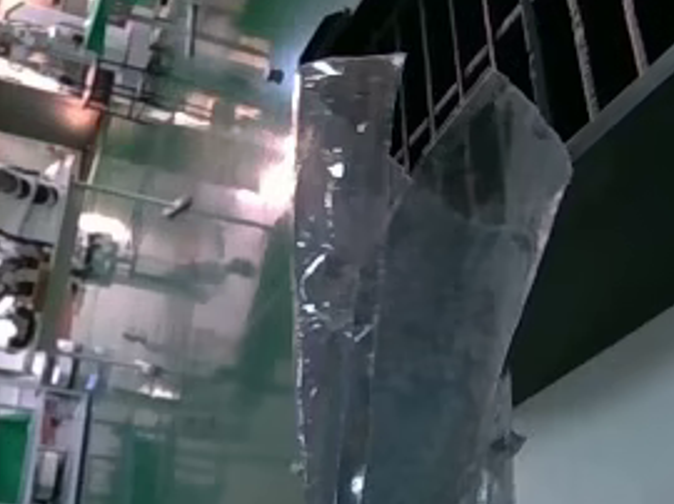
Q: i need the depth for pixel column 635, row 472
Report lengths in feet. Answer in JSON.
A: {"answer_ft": 2.0}
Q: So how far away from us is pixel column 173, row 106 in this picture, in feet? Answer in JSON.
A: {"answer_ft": 21.3}
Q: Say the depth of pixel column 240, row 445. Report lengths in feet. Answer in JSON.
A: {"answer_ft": 13.1}
